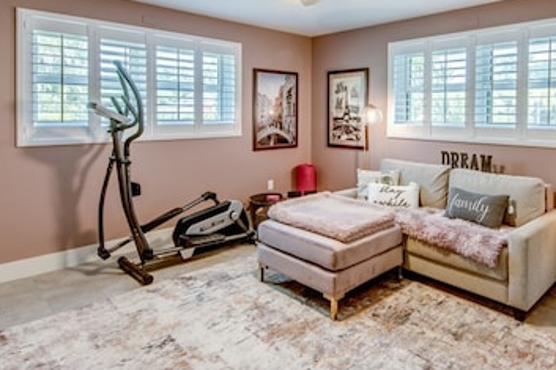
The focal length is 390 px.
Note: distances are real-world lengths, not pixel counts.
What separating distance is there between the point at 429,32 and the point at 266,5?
6.02ft

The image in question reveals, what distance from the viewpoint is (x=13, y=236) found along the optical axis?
153 inches

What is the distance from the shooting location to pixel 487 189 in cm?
330

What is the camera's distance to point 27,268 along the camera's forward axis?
3.97 metres

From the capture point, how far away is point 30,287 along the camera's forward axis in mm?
3768

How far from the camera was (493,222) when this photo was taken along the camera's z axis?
299cm

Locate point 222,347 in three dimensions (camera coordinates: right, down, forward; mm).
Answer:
(-298, 980, 2713)

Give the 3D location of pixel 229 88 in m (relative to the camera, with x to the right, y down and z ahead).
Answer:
(-0.55, -1.21, 4.84)

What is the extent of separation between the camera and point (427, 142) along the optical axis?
424 cm

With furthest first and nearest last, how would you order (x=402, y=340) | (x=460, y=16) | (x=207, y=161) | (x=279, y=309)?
(x=207, y=161) → (x=460, y=16) → (x=279, y=309) → (x=402, y=340)

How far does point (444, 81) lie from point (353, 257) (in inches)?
90.4

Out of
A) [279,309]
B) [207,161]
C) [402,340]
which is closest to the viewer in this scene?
[402,340]

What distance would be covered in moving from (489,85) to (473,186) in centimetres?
106

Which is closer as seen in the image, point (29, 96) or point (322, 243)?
point (322, 243)

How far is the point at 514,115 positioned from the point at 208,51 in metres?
3.44

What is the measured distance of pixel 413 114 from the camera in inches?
171

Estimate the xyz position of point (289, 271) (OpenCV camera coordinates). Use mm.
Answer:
(131, 659, 3271)

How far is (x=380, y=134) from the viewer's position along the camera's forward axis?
476cm

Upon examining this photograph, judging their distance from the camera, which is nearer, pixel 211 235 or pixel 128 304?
pixel 128 304

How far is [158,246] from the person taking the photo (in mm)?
4548

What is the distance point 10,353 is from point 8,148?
1.74m

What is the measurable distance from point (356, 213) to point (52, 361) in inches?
86.7

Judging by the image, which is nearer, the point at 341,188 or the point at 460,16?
the point at 460,16
